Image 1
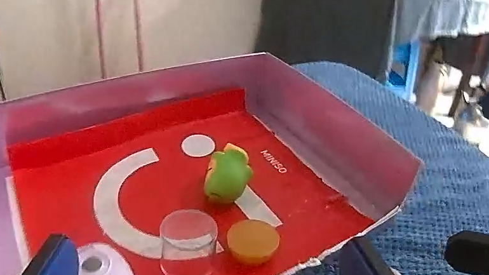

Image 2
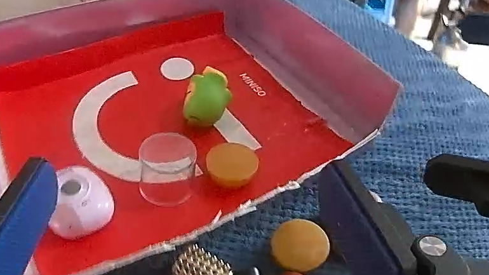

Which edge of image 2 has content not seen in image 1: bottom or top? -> bottom
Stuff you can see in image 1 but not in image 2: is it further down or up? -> up
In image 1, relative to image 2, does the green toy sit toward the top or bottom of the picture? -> bottom
